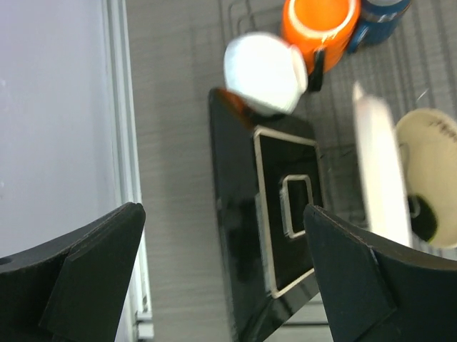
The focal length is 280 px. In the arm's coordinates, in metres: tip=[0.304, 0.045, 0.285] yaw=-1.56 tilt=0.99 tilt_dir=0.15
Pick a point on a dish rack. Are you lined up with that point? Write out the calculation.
Dish rack: at (410, 70)
Spot straight below the gripper: (242, 204)
Error right in the picture ~ 0.209 m
Error up in the picture ~ 0.184 m
Picture right, in the arm's axes = (cos(yaw), sin(yaw)) = (cos(-1.56), sin(-1.56)) = (0.011, -1.000)
Picture up, in the arm's axes = (-sin(yaw), cos(yaw)) = (1.000, 0.011)
Move = error right * picture right + error up * picture up = 0.209 * (0.011, -1.000) + 0.184 * (1.000, 0.011) = (0.186, -0.207) m
Goal = tip + move = (0.304, 0.045) + (0.186, -0.207) = (0.490, -0.162) m
Distance to move = sqrt(0.186**2 + (-0.207)**2) = 0.278 m
Lined up (within 0.02 m)? 0.278 >= 0.02, so no
